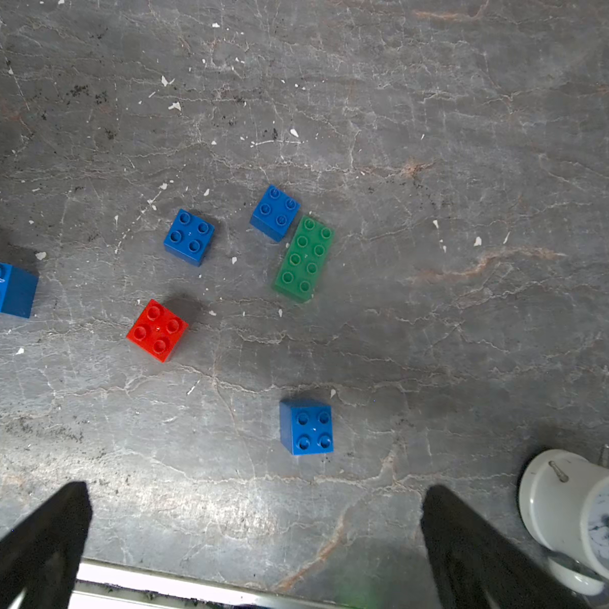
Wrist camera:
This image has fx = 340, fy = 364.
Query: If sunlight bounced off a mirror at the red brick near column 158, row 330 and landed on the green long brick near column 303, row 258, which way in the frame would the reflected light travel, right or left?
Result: Right.
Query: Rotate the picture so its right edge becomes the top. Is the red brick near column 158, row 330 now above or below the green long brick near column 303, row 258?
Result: Below.
